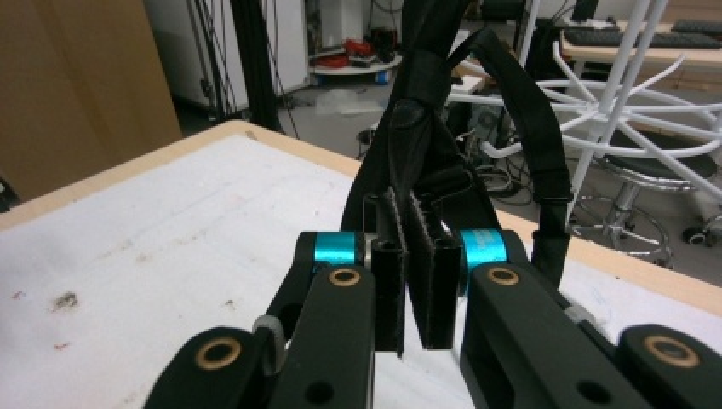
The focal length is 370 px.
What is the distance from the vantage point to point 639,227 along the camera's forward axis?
149.0 cm

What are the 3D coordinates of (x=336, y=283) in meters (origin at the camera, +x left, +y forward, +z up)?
(0.005, 0.070, -0.015)

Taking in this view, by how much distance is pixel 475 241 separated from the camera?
8.7 cm

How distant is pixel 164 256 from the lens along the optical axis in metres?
0.40

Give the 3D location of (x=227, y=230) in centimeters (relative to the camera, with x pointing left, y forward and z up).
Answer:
(15.7, 43.5, -3.2)

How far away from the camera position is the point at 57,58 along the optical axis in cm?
140.9

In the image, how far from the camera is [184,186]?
0.52 metres

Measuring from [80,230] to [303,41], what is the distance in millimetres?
2395

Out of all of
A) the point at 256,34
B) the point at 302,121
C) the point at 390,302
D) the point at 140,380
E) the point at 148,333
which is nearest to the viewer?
the point at 390,302

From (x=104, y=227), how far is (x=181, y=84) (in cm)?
197.1

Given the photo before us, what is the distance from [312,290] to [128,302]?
0.36m

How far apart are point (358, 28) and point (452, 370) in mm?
3144

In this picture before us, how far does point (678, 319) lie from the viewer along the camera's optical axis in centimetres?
32.9

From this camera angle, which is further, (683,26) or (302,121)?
(302,121)

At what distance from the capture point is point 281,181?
1.716 ft

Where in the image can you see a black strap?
[416,171]

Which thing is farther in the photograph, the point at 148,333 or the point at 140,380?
the point at 148,333

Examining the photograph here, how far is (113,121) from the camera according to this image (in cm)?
163.5
